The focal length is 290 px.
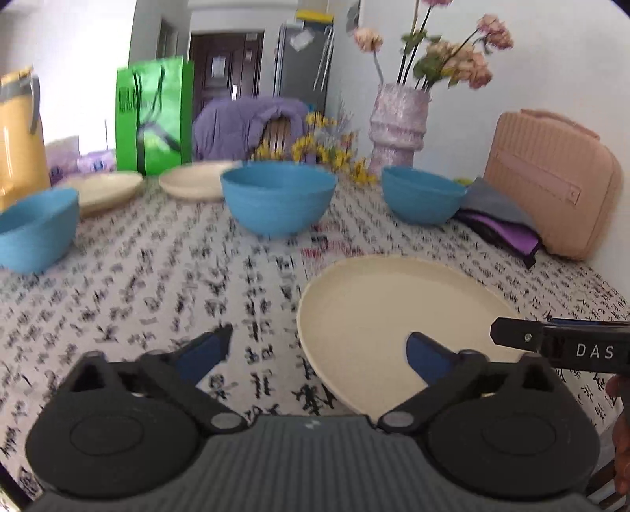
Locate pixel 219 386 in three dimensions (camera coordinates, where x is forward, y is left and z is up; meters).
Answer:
(0.174, 0.062, -0.081)

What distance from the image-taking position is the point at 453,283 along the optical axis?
0.904 ft

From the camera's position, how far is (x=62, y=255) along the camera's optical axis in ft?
0.836

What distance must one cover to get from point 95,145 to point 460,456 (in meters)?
3.236

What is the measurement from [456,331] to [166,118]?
0.647 metres

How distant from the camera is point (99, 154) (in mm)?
558

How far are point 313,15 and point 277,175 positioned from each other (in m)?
3.218

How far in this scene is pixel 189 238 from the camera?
1.124 ft

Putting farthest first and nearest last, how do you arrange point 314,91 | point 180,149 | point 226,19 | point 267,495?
point 226,19, point 314,91, point 180,149, point 267,495

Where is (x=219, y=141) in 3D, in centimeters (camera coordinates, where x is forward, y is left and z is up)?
(113.4, 39.8, 51.3)

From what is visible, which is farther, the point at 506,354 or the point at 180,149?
the point at 180,149

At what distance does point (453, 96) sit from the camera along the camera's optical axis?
34.50 inches

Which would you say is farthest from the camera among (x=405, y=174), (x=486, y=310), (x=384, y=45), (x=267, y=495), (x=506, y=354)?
(x=384, y=45)

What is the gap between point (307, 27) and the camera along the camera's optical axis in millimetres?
2353

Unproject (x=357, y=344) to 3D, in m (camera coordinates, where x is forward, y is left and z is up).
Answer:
(0.213, -0.033, -0.061)

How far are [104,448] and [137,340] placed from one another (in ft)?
0.600

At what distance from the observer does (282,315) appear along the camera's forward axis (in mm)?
243

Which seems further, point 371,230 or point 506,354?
point 371,230

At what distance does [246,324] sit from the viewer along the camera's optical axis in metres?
0.228

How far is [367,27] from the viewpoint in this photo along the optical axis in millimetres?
1555

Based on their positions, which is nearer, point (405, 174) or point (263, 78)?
point (405, 174)

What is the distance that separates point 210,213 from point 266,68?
464.9cm

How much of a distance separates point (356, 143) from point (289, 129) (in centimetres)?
92.6
